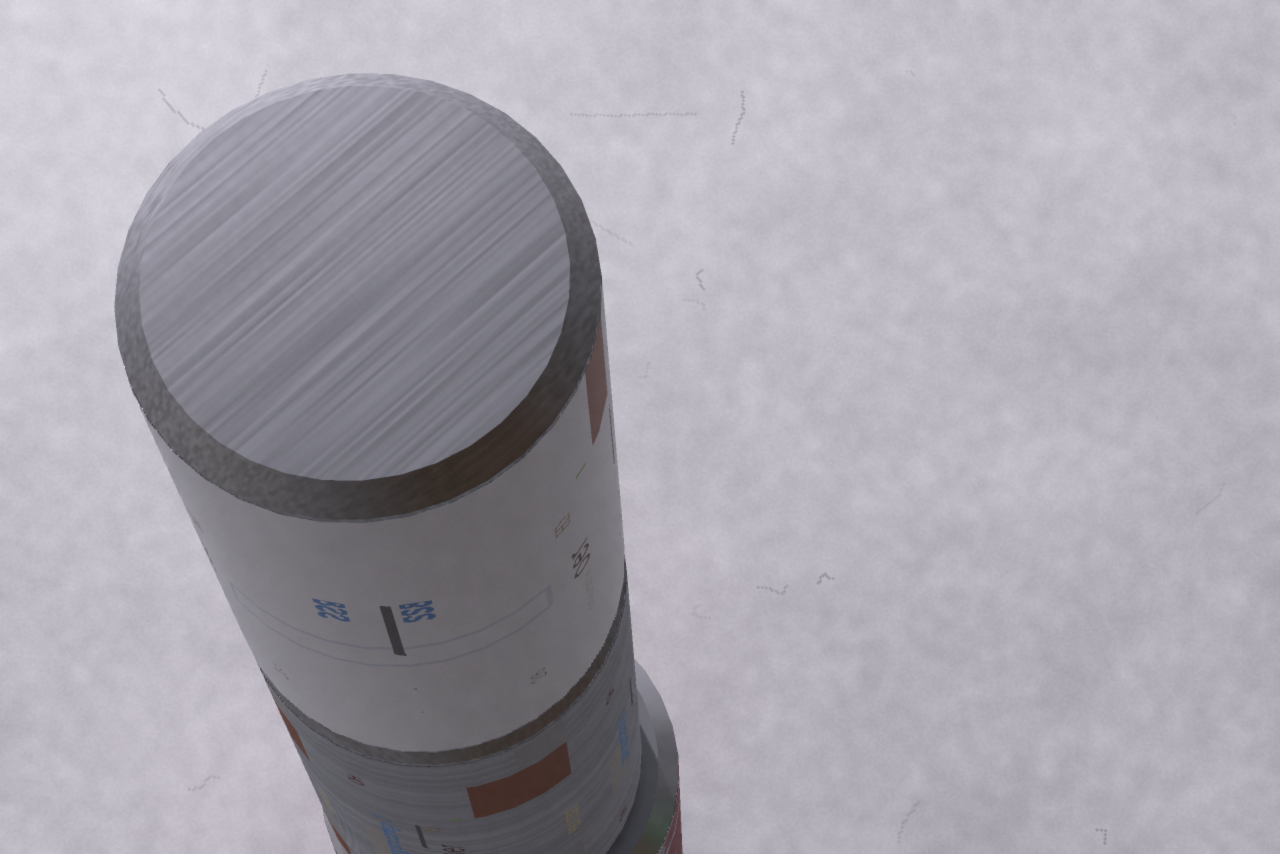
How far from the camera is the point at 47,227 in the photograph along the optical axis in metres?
0.827

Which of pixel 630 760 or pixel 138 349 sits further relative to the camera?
pixel 630 760

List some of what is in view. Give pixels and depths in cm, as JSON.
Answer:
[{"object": "can", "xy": [385, 402], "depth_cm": 42.5}]

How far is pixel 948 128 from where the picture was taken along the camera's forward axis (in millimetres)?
831

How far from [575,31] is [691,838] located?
0.717 feet

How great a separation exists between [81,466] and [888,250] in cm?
21.0

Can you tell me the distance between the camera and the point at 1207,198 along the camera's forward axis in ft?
2.697

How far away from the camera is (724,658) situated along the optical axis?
78.1cm

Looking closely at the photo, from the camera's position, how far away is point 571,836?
0.612m

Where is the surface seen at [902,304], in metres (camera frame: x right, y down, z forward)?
(0.066, -0.031, 0.813)

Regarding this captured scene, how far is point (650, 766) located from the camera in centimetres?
65.8

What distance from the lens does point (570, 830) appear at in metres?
0.608

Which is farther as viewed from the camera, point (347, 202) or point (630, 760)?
point (630, 760)

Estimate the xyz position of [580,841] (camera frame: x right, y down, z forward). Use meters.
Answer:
(-0.011, 0.080, 0.620)

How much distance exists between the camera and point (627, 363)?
809mm

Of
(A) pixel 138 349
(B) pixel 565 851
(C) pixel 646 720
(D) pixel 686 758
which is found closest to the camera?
(A) pixel 138 349

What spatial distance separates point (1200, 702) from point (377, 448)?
1.296ft

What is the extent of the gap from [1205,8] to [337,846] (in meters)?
0.341
